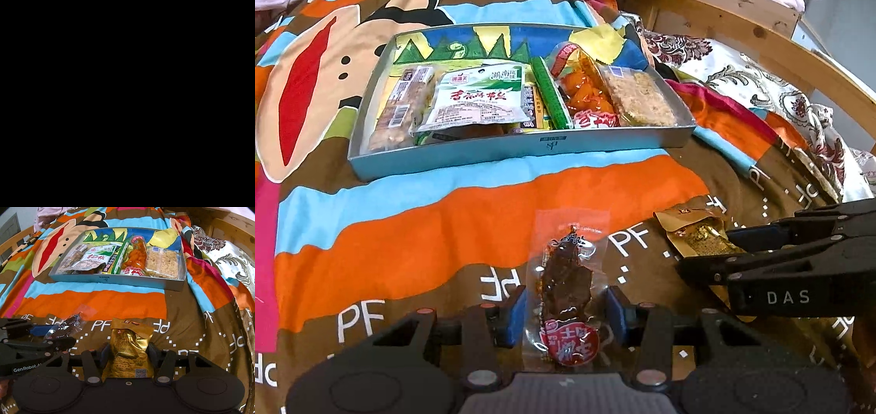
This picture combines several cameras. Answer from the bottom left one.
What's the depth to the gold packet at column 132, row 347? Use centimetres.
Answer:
About 13.2 cm
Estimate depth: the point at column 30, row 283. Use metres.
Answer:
About 0.277 m
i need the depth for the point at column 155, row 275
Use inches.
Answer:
About 9.2 in
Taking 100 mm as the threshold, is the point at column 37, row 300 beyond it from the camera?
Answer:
Yes
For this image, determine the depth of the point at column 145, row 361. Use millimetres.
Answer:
About 121 mm
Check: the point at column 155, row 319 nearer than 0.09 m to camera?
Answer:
No
